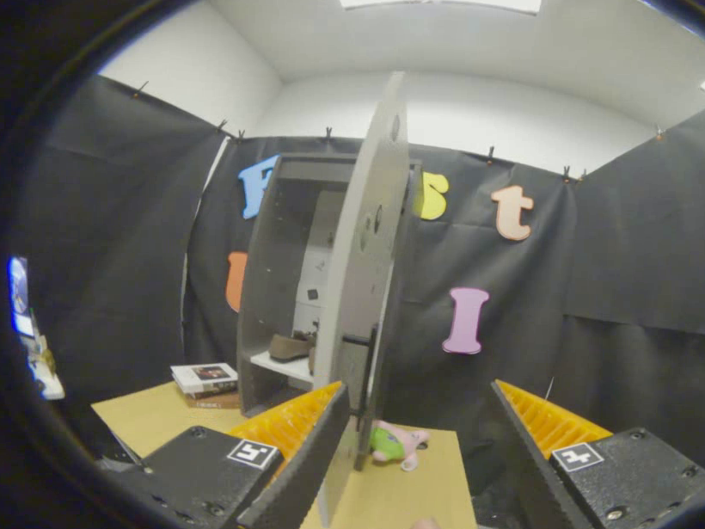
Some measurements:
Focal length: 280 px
| the spot at pixel x=438, y=301 z-depth (centimetres) | 109.2 |
| estimated depth of the spot at pixel x=438, y=130 (centimetres) | 154.2 |
| more distant of the grey shoe cabinet at pixel x=281, y=256 / the white shelf at pixel x=283, y=367 | grey shoe cabinet |
| the spot at pixel x=659, y=279 depth value (centimetres) | 43.6 |
| farther one between the spot at pixel x=487, y=255 and the spot at pixel x=544, y=96 | spot at pixel x=544, y=96 |
| farther from viewpoint the spot at pixel x=414, y=494 vs the spot at pixel x=432, y=349 | spot at pixel x=432, y=349 |
